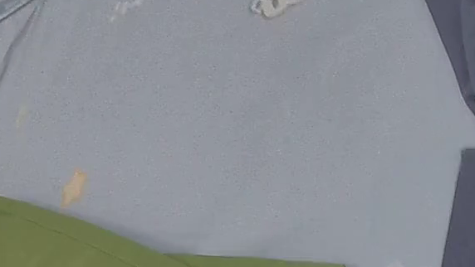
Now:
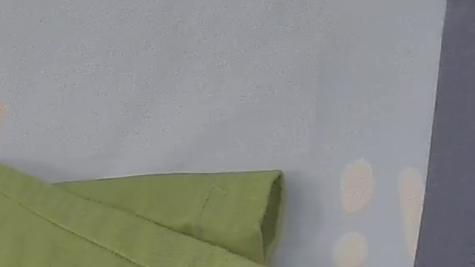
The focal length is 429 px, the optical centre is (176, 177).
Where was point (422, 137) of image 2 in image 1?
[437, 249]
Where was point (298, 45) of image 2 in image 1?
[357, 173]
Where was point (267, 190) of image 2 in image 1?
out of view
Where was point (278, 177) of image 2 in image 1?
out of view
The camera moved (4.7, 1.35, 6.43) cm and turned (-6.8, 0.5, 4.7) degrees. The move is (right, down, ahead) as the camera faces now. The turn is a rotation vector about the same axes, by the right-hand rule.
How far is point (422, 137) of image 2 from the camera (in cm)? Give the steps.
Same point in image 1: (437, 249)
Lens distortion: too large to triangulate
Estimated depth ≈ 11.2 cm
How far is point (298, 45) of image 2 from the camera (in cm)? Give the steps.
Same point in image 1: (357, 173)
Lens distortion: too large to triangulate
Estimated depth ≈ 15.1 cm
